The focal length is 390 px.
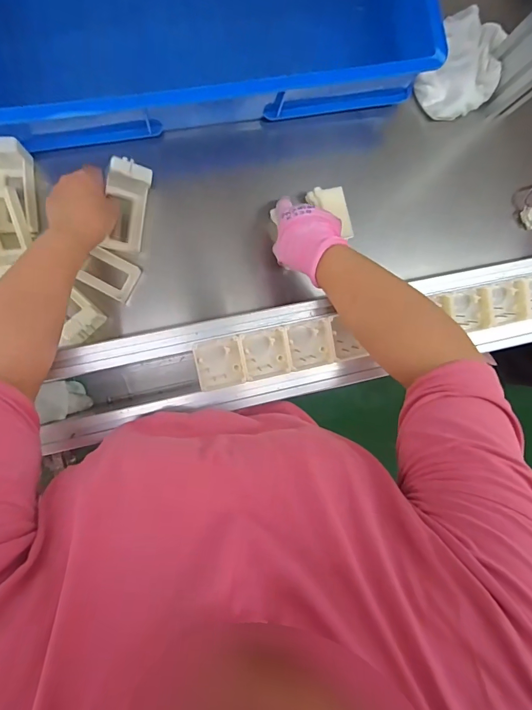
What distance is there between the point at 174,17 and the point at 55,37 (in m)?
0.166

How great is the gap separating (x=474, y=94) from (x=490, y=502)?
24.80 inches

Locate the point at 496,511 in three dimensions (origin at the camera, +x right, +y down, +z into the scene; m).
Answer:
(0.137, 0.093, 0.233)

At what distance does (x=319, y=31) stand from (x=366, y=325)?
48.7 centimetres

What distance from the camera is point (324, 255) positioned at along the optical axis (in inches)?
16.75

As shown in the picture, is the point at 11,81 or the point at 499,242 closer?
the point at 11,81

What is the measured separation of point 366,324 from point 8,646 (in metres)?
0.356

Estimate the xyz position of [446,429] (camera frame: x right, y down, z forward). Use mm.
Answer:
(133, 55, 291)

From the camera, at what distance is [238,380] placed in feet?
1.398

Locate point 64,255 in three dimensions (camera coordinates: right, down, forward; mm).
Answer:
(-200, -99, 390)

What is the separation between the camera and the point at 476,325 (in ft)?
1.559

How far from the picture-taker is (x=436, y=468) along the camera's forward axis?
275 mm

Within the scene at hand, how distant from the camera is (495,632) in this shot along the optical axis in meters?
0.187

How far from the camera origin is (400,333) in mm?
383

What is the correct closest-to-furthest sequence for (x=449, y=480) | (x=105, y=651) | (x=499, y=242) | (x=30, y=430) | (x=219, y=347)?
1. (x=105, y=651)
2. (x=449, y=480)
3. (x=30, y=430)
4. (x=219, y=347)
5. (x=499, y=242)

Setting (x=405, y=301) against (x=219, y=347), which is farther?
(x=219, y=347)

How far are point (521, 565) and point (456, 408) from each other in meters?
0.115

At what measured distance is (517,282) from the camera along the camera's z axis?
481 millimetres

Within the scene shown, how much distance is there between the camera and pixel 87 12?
0.540m

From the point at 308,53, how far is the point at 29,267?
0.516 metres

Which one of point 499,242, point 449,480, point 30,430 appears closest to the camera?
point 449,480

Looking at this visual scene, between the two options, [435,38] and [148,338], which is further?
[435,38]

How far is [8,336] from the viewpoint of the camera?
0.332 metres
